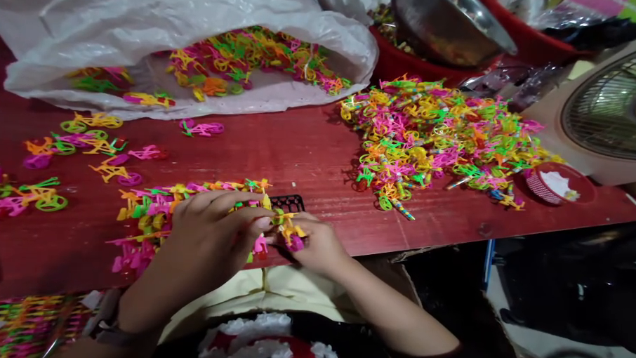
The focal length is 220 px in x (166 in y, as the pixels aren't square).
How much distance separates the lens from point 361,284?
282 mm

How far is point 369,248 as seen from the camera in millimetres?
357

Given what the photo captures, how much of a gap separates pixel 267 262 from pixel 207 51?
2.031 feet

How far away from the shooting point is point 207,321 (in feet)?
1.107

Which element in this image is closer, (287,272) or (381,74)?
(287,272)

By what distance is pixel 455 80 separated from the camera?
60.4cm

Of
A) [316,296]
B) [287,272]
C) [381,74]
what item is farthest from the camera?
[381,74]

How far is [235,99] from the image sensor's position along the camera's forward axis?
503 mm

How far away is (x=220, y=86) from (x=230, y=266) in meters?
0.496

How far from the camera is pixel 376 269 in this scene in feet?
2.342

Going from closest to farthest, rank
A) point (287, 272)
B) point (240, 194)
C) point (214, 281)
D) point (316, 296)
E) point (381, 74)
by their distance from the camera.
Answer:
point (214, 281) → point (240, 194) → point (316, 296) → point (287, 272) → point (381, 74)

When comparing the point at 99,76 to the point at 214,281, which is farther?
the point at 99,76

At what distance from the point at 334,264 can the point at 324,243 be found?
0.039m

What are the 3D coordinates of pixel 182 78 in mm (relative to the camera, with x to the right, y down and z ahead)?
(-293, -285, 493)

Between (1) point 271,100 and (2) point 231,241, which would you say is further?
(1) point 271,100

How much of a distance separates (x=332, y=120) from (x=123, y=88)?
0.433 m

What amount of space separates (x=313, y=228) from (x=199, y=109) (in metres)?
0.395

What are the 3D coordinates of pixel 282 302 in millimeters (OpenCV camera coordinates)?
(-62, 286, 369)

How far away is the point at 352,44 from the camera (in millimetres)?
472

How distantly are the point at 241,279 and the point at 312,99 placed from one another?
1.761ft

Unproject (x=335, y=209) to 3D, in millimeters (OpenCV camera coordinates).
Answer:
(32, 75, 394)

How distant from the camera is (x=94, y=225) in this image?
315mm

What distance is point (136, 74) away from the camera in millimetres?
500
